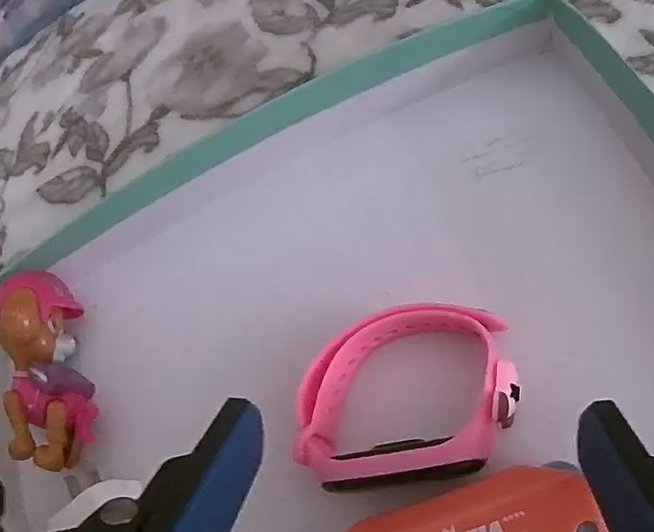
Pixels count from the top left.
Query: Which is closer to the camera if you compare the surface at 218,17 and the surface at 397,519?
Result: The surface at 397,519.
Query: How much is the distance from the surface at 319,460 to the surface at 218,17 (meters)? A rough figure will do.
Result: About 0.24 m.
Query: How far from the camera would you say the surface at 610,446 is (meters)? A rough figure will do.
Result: About 0.08 m.
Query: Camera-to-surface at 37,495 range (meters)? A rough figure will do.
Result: About 0.19 m.
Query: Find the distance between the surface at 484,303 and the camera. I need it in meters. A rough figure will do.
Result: About 0.15 m.
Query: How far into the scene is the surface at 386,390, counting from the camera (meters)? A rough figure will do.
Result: About 0.15 m.
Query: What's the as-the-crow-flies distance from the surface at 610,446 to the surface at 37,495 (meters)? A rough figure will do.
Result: About 0.22 m.
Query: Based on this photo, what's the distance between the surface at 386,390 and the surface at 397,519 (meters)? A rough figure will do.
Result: About 0.04 m.
